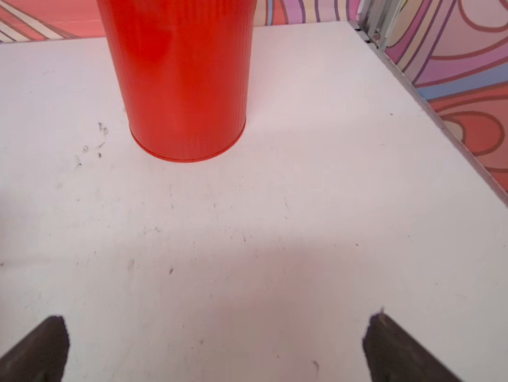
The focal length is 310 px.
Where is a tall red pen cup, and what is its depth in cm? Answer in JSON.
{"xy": [174, 44], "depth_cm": 18.1}
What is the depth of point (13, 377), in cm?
7.0
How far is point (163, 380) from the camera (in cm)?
16.0
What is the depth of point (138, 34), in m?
0.179
